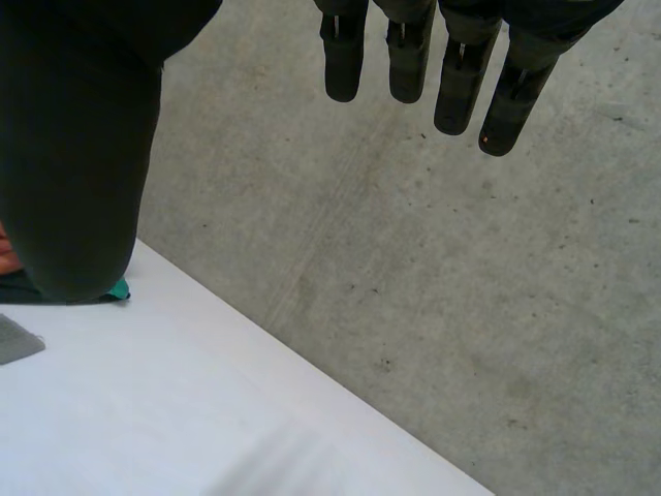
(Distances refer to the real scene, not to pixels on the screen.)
Input: Distance of point [285, 99] relative to point [294, 98]? Use a full sentence.
Output: The actual distance between point [294, 98] and point [285, 99] is close to 1.8 centimetres.
Input: Has point [376, 301] got more than 170 centimetres of space between it and the camera? Write 1 for yes and 0 for no.
Output: 0
Input: How much is the distance from point [20, 323] to point [376, 301]? Use a full sentence.
Output: In the real scene, point [20, 323] and point [376, 301] are separated by 47.6 centimetres, point to point.
Input: Would you say point [572, 131] or point [285, 99] is farther from the camera? Use a full sentence.
Output: Of point [572, 131] and point [285, 99], the more remote from the camera is point [285, 99].
Input: Report the depth value at point [20, 323]. Use a full sentence.
Output: The z-distance from the camera to point [20, 323] is 41.2 centimetres.
Input: Which one is more distant from the lens: point [554, 297] or point [294, 98]? Use a full sentence.
Output: Of point [554, 297] and point [294, 98], the more remote from the camera is point [294, 98].
Input: how far apart point [572, 131] and point [554, 297]
Use a full sentence.
Output: A string stretched from point [572, 131] to point [554, 297] would measure 24.4 centimetres.
